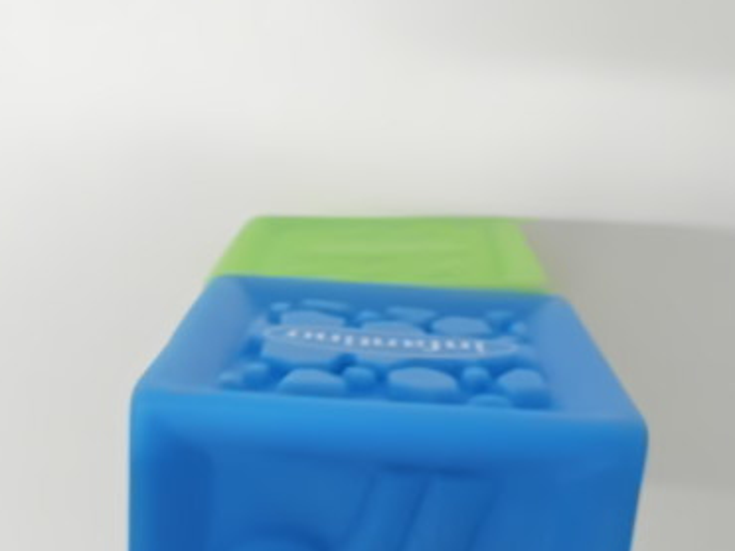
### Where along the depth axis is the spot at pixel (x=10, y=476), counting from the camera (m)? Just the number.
0.214

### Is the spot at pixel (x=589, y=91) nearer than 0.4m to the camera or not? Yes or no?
Yes.

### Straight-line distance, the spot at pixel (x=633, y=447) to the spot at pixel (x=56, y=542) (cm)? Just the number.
15.6

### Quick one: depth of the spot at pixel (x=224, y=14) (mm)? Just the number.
189

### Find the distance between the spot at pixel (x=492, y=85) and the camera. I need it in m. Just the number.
0.191

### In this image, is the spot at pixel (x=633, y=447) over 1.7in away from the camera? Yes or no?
Yes.

